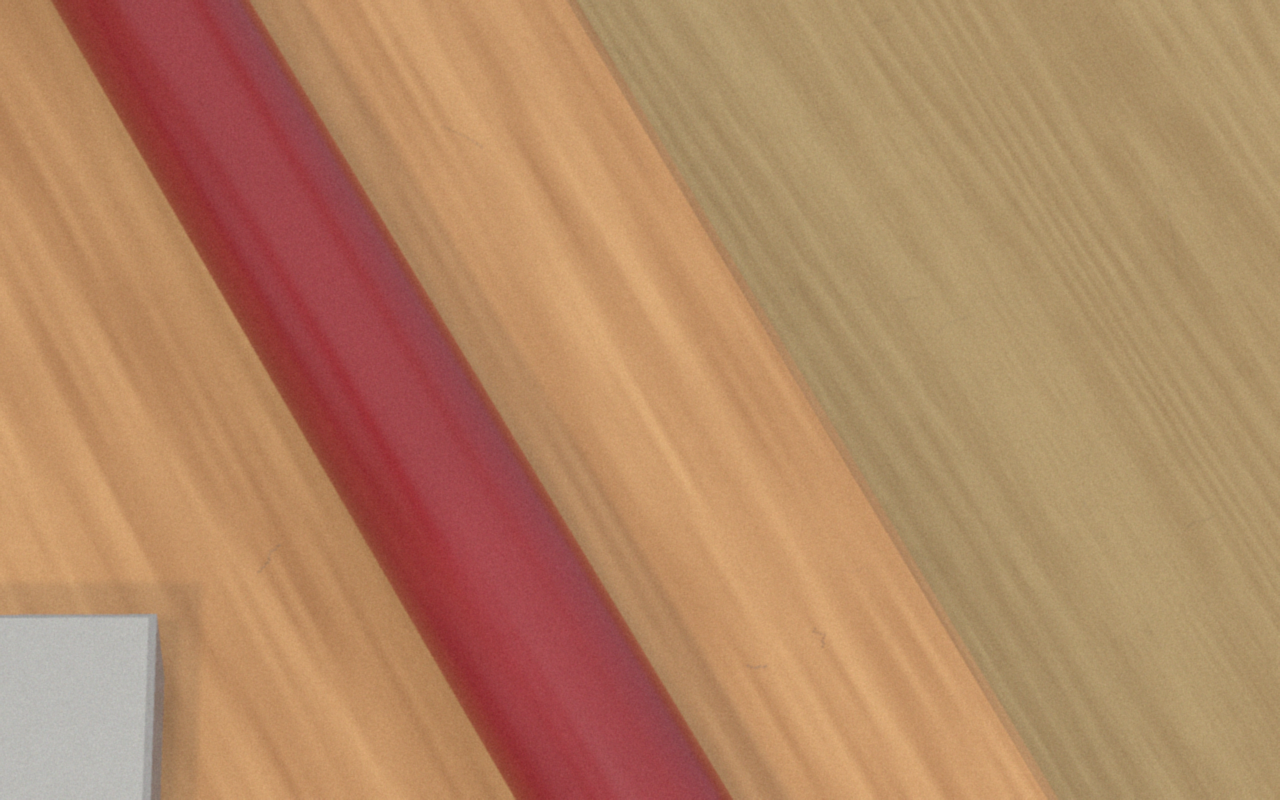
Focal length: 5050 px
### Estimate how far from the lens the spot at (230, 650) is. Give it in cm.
68.5 centimetres.

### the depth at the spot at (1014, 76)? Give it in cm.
172.7 centimetres.

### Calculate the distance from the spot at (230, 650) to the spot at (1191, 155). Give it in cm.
106.2 centimetres.

